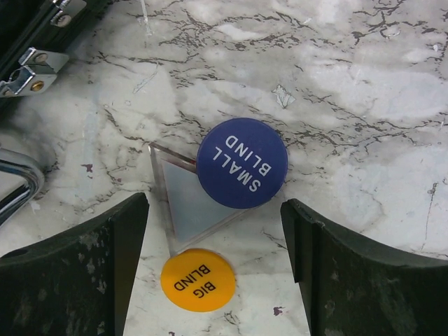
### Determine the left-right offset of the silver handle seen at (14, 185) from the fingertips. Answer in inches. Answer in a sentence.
In the left-right direction, the silver handle seen at (14, 185) is displaced from the claw by 4.8 inches to the left.

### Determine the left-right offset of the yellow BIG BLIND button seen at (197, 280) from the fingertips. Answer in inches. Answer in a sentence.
In the left-right direction, the yellow BIG BLIND button seen at (197, 280) is displaced from the claw by 0.5 inches to the left.

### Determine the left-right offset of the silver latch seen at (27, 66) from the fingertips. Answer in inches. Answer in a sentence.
In the left-right direction, the silver latch seen at (27, 66) is displaced from the claw by 2.9 inches to the left.

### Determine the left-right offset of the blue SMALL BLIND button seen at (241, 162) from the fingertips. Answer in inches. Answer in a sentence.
In the left-right direction, the blue SMALL BLIND button seen at (241, 162) is displaced from the claw by 0.5 inches to the right.

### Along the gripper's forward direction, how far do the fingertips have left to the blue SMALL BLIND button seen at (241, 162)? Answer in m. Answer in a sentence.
Ignoring sideways offset, the blue SMALL BLIND button seen at (241, 162) is ahead of the fingertips along the gripper's pointing direction by 0.013 meters.

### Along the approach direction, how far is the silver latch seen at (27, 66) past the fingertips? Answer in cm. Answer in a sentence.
The fingertips would come level with the silver latch seen at (27, 66) after a forward move of 1.9 centimeters.

